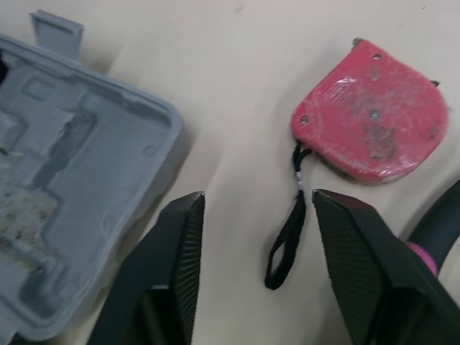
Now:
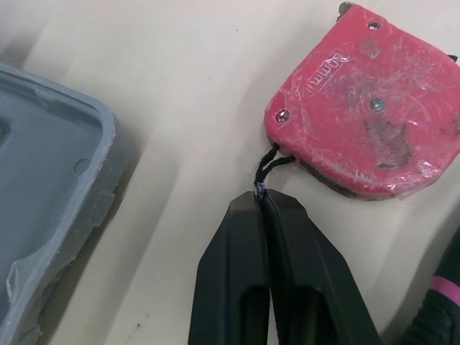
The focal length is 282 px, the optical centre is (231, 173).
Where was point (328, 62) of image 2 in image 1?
[340, 82]
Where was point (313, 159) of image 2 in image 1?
[324, 151]
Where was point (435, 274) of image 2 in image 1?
[407, 240]
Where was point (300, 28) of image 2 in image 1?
[320, 53]
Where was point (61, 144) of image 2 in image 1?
[135, 133]
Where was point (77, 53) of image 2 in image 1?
[147, 67]
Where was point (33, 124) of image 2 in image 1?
[115, 119]
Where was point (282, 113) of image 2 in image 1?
[303, 117]
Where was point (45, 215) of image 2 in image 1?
[122, 184]
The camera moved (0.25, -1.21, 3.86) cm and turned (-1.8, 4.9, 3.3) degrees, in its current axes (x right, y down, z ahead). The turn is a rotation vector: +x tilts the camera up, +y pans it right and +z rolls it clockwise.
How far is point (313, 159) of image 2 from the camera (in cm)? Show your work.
Match in image 1: (324, 151)
Lens distortion: small
Corrected for the turn = (324, 151) rotated by (1.8, -4.9, -3.3) degrees = (297, 138)
Disparity in y = 138 - 159 = -21 px
Pixels from centre = 138 - 173 = -35 px
Depth = (focal length · move down - pixels from centre · move ahead) / disparity = (282 · (-1.21) - (-35) · 3.86) / (-21) = (-341.22 - (-135.1)) / (-21) = -206.12 / (-21) = 9.8 cm
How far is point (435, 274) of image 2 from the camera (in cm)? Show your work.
Match in image 1: (407, 240)
Lens distortion: small
Corrected for the turn = (407, 240) rotated by (1.8, -4.9, -3.3) degrees = (377, 219)
Disparity in x = 377 - 435 = -58 px
Pixels from centre = 377 - 231 = 146 px
Depth = (focal length · move right - pixels from centre · move ahead) / disparity = (282 · 0.25 - 146 · 3.86) / (-58) = (70.5 - 563.56) / (-58) = -493.06 / (-58) = 8.5 cm
